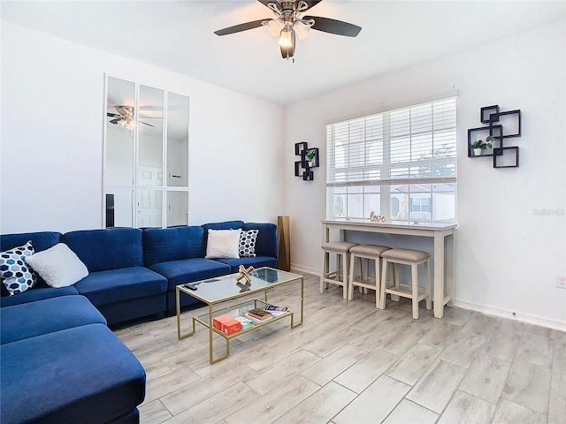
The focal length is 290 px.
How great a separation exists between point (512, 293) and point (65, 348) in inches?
137

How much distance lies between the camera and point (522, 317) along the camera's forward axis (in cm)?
272

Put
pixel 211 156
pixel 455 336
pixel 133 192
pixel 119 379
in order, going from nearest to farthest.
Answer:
pixel 119 379 → pixel 455 336 → pixel 133 192 → pixel 211 156

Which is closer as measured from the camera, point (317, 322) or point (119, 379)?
point (119, 379)

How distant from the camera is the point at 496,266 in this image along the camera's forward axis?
287 centimetres

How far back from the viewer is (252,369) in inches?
76.0

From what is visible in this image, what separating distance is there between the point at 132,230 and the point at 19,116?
1399mm

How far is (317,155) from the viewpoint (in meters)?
4.40

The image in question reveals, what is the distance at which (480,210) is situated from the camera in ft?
9.67

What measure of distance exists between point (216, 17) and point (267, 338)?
106 inches

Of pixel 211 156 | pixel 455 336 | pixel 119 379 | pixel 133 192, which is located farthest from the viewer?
pixel 211 156

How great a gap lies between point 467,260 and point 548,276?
0.63 meters

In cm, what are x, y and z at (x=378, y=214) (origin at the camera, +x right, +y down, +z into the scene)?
(122, 3, 375)

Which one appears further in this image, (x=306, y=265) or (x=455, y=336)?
(x=306, y=265)

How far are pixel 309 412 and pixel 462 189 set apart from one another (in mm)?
2630

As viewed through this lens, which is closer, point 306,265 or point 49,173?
point 49,173

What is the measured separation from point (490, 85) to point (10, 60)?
4439 mm

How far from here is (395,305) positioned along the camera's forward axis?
123 inches

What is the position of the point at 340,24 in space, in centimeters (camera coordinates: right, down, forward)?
(41, -136, 213)

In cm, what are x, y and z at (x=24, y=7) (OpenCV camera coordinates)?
(-210, -166, 239)

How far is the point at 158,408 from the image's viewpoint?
1.56 metres

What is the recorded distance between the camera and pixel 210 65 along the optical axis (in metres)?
3.42

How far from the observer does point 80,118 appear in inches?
117
